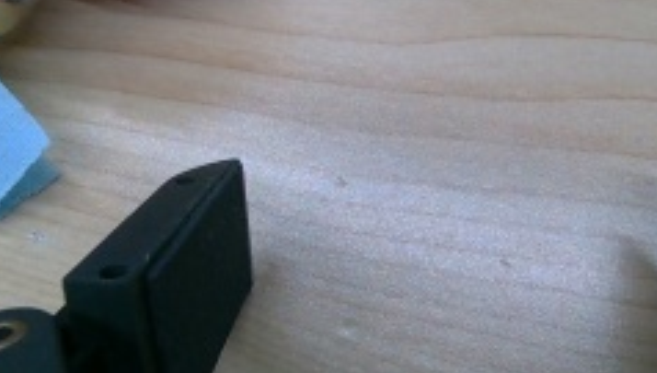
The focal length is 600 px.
At what distance from the camera does the spot at x=291, y=128 appear?
(A) 18.5cm
(B) 28.7cm
(C) 12.0cm
(D) 7.7cm
Answer: (C)
At what distance from the camera does the spot at x=445, y=131 appear?
(A) 11.5cm
(B) 5.6cm
(C) 48.6cm
(D) 23.6cm
Answer: (A)
At what distance from the camera does the spot at x=412, y=349 appear?
(A) 5.4cm
(B) 9.6cm
Answer: (B)
At what distance from the camera does the spot at x=644, y=167 appear?
(A) 45.3cm
(B) 10.6cm
(C) 21.9cm
(D) 93.7cm
Answer: (B)
At what distance from the camera does the spot at x=536, y=167 appear?
(A) 10.9cm
(B) 5.2cm
(C) 22.8cm
(D) 2.5cm
Answer: (A)
At what distance from the camera does the spot at x=343, y=258 appear?
(A) 10.5cm
(B) 15.1cm
Answer: (A)
the depth at the spot at x=114, y=12?
(A) 25.1cm
(B) 13.9cm
Answer: (B)
Estimate how far the spot at x=536, y=167 lies from the spot at x=445, y=131 in the physical scene.
Answer: 1.9cm.
